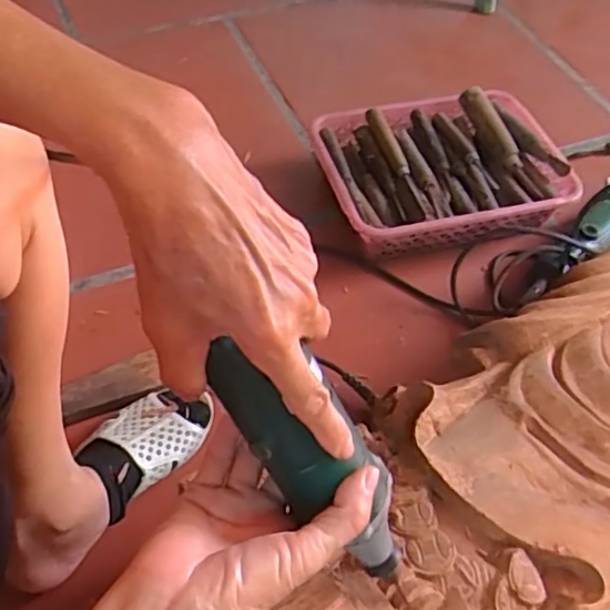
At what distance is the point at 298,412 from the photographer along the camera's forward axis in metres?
0.305

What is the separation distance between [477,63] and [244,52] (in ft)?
1.321

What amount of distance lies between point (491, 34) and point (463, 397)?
85.3 cm

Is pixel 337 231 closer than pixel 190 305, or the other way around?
pixel 190 305

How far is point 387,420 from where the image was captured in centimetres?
53.9

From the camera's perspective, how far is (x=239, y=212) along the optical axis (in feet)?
0.882

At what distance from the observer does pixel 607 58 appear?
4.046 feet

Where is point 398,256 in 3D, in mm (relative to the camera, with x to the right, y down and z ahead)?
(123, -63, 859)

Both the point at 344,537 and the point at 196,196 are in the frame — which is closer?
the point at 196,196

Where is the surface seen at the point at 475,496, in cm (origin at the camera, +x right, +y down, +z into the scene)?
(12.1, 13.6, 46.6)

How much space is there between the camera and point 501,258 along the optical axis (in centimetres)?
85.5

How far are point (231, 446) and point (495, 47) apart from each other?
1000 mm

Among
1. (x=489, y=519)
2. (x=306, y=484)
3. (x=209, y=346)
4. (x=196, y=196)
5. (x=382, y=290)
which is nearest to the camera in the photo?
(x=196, y=196)

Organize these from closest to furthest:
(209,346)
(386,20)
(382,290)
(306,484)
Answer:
(209,346)
(306,484)
(382,290)
(386,20)

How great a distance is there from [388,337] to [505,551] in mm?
370

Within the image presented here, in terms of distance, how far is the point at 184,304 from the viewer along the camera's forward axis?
0.269m

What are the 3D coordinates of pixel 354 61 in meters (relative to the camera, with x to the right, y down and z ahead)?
(0.089, -0.437, 1.175)

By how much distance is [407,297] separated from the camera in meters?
0.811

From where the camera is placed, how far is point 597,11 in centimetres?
128.3

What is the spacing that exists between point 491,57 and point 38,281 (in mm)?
974

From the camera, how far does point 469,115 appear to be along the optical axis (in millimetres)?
936

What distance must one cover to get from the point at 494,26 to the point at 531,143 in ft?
1.320

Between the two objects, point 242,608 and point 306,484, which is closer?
point 242,608
